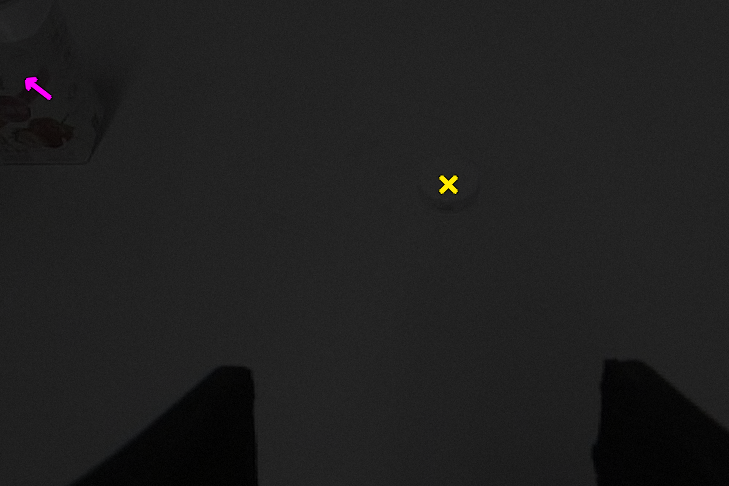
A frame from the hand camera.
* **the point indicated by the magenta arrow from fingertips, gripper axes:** Left by 215 mm, then up by 1 mm, then forward by 312 mm
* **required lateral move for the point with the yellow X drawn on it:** Right
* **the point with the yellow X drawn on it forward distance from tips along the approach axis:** 337 mm
